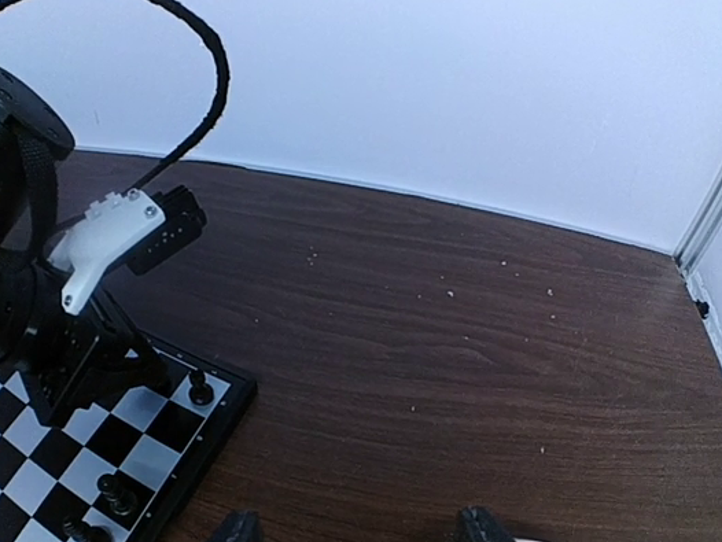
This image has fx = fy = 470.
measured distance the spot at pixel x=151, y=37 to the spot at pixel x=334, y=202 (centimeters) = 32.0
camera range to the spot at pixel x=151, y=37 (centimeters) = 49.8
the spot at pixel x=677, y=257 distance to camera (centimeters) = 57.6
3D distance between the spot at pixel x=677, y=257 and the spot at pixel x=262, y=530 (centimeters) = 64.2
